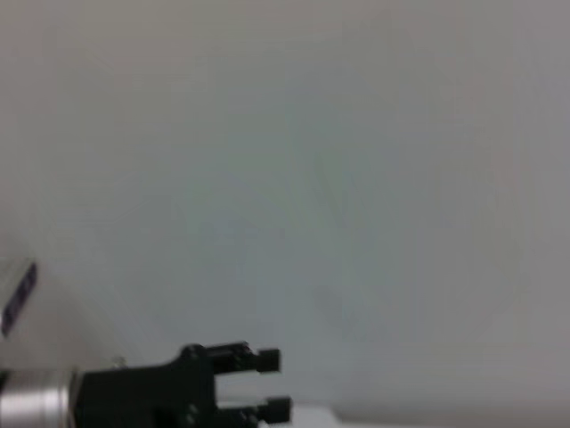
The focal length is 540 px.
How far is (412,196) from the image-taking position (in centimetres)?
43.5

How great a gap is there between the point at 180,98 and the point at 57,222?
35.4cm

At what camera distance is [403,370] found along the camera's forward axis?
1.874ft

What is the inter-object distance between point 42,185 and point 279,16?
0.469 meters

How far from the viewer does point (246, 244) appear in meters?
0.590

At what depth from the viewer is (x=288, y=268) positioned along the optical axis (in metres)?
0.576

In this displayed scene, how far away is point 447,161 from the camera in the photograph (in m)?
0.400

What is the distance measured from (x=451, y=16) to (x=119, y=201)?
0.464 meters

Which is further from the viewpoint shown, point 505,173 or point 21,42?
point 21,42

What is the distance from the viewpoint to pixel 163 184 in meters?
0.602

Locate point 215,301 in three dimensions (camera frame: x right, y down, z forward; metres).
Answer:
(-0.096, 0.110, 0.685)

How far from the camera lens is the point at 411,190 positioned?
17.03 inches

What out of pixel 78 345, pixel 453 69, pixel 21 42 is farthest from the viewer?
pixel 78 345

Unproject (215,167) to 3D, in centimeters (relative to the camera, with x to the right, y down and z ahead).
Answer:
(-7.6, -4.8, 54.2)

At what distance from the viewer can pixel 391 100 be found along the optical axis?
0.394 meters

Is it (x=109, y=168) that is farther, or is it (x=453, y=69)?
(x=109, y=168)

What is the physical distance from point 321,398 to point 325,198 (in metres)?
0.298

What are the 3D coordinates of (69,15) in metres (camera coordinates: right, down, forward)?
(-0.211, -0.190, 0.518)

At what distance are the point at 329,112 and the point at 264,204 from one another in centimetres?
14.0

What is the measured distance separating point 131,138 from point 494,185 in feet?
1.229

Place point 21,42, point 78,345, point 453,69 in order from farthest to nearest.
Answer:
point 78,345, point 21,42, point 453,69

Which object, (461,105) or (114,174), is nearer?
(461,105)

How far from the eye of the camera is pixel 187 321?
2.439ft
